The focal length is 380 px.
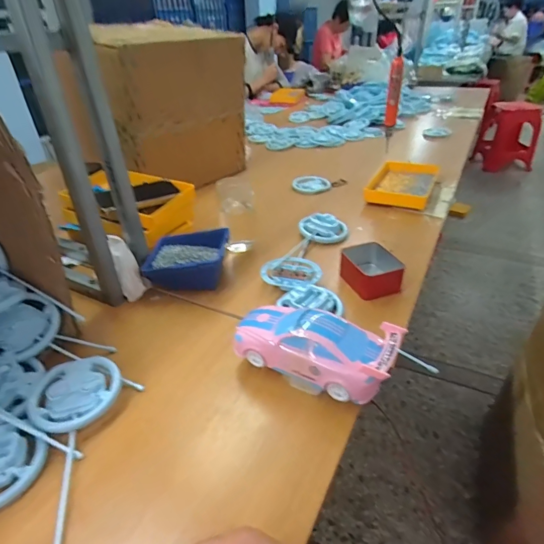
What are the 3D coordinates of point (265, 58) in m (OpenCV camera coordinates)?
(-0.031, -1.056, 1.878)

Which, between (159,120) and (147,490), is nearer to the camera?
(147,490)

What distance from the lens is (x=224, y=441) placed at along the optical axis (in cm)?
43.4

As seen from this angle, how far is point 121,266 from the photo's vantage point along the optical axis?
2.089 ft

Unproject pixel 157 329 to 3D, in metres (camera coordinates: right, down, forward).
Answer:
(-0.178, 0.089, 0.592)

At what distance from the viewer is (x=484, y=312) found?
5.061 feet

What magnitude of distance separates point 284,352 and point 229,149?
79.4 cm

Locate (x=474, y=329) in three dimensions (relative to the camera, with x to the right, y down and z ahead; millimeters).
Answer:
(784, 223, 1475)

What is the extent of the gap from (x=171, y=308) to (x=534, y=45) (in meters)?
1.964

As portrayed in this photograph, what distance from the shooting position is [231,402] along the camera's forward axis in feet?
1.535

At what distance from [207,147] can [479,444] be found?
3.810 feet

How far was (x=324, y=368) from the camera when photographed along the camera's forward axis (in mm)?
433

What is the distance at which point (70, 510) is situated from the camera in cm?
37.9

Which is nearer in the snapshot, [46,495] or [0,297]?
[46,495]

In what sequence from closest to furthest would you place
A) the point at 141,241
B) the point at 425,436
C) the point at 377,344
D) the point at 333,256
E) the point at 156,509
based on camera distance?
1. the point at 156,509
2. the point at 377,344
3. the point at 141,241
4. the point at 333,256
5. the point at 425,436

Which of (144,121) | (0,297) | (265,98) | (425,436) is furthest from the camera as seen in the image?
(265,98)

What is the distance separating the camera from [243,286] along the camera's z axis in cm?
67.2

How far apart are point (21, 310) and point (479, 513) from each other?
118.8 cm

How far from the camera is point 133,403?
1.577 feet

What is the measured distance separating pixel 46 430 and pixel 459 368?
1.370 metres

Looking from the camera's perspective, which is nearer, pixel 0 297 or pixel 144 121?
pixel 0 297

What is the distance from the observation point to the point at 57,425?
438 millimetres

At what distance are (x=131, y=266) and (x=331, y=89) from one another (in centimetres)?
168.0
